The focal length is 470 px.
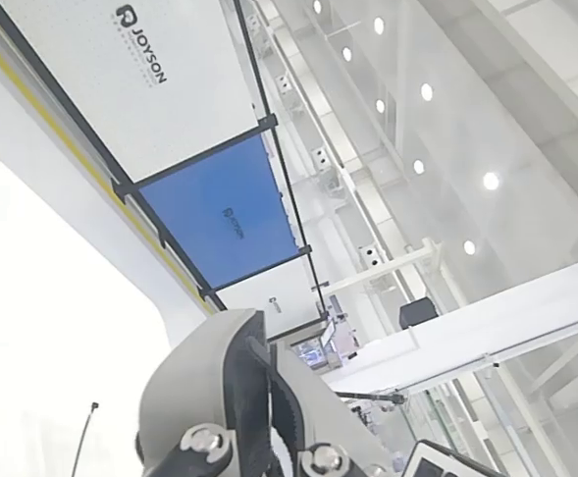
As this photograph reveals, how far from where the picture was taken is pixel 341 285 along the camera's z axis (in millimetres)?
5149

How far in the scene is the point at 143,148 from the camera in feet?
8.225

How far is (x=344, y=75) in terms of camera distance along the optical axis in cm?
647.6

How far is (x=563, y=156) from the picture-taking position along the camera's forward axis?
3862 mm

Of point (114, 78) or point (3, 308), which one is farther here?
point (114, 78)

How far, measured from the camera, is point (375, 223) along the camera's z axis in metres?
5.686

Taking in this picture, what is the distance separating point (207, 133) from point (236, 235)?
82.3 centimetres

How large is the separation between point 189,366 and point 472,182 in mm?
5130

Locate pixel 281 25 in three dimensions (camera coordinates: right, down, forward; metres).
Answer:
(-0.120, -2.674, 6.537)

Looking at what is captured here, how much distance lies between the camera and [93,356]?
46.5cm

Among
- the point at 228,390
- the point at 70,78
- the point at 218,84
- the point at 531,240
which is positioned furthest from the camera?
the point at 531,240

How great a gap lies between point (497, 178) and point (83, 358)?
4.637 m

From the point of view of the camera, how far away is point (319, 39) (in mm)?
6656

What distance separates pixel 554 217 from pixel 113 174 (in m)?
3.463

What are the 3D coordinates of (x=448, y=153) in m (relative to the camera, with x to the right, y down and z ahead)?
(1.674, -0.845, 5.099)

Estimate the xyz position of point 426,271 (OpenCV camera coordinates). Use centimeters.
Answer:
(162.1, 40.5, 538.7)

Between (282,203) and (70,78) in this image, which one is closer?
(70,78)

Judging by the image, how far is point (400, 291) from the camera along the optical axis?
5369mm

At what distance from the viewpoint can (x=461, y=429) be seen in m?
4.812

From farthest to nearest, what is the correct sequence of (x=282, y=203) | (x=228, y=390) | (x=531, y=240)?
1. (x=531, y=240)
2. (x=282, y=203)
3. (x=228, y=390)

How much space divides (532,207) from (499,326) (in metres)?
1.522

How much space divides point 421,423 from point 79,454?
4959 mm
